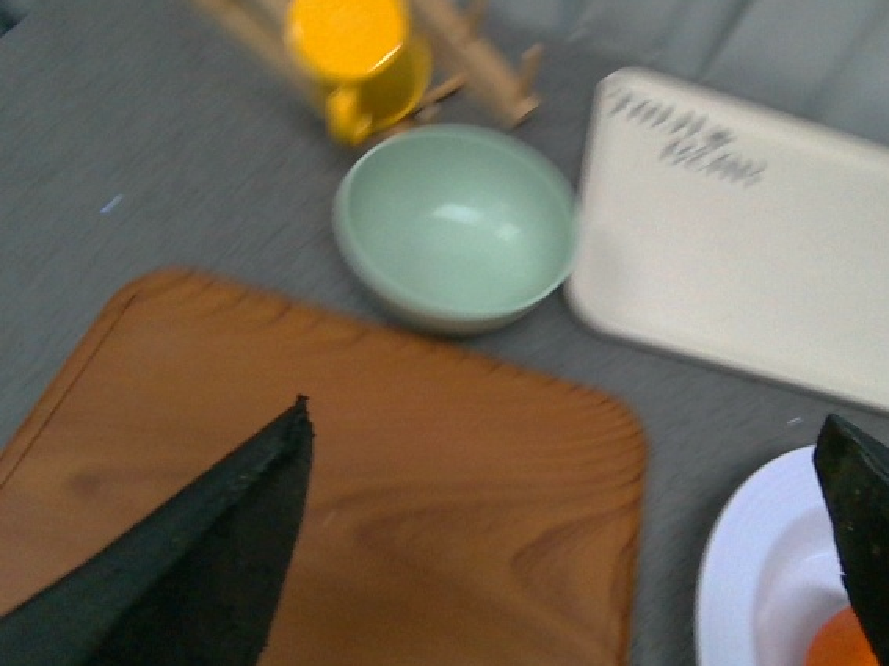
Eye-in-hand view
Which way is the grey cloth at pixel (154, 148) from the gripper, left or right? left
How far must the end effector move forward until its tips are level with the grey cloth at pixel (154, 148) in cm? 33.4 cm
